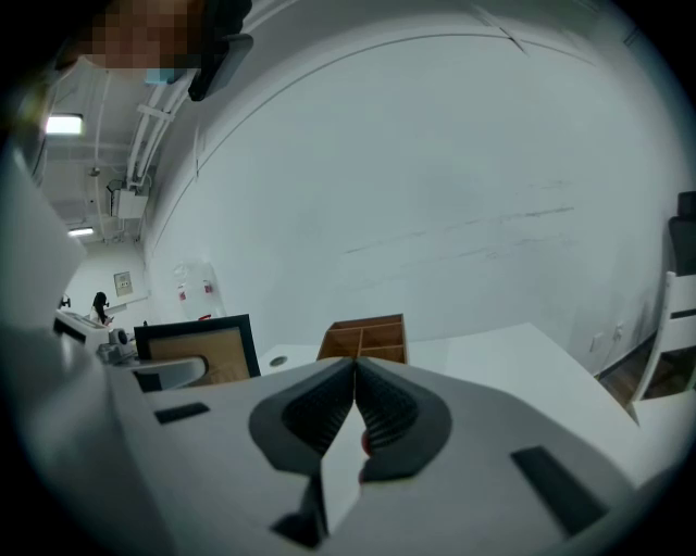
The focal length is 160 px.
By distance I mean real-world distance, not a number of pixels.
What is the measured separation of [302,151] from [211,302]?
3.989 ft

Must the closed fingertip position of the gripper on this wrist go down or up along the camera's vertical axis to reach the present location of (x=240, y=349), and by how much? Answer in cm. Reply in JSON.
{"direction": "down", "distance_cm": 4.3}

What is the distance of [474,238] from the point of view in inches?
19.83

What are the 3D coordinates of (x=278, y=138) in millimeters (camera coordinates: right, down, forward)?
(-384, -740, 682)

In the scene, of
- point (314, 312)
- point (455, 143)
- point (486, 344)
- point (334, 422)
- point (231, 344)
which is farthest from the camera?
point (314, 312)

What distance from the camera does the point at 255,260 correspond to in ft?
2.81

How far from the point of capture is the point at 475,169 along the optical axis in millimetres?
453

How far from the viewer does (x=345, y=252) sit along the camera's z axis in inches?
26.56

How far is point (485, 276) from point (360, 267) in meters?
0.49

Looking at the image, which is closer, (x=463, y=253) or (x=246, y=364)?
(x=246, y=364)

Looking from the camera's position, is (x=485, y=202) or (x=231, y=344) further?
(x=485, y=202)

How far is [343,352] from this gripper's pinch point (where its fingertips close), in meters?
0.34

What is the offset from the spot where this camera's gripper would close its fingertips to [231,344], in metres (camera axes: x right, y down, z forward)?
(-0.147, 0.035, 0.069)

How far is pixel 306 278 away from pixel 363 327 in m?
0.46

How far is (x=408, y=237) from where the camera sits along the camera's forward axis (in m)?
0.58

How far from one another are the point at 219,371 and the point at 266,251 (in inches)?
29.96

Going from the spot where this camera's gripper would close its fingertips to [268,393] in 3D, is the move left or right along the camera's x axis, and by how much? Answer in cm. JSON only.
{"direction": "left", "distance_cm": 2.7}

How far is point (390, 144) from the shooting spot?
535 millimetres

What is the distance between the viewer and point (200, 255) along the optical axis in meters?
1.10

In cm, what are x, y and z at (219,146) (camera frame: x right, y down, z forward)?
(-101.1, -100.6, 85.3)

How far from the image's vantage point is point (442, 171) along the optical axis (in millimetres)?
497

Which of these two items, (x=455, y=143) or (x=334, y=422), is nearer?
(x=334, y=422)

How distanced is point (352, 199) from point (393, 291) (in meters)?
0.40

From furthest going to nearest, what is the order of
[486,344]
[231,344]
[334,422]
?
1. [486,344]
2. [231,344]
3. [334,422]

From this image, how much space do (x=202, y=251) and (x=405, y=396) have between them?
1.62 meters

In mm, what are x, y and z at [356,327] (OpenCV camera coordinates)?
(13, 129, 408)

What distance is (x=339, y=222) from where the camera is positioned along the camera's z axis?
2.162 feet
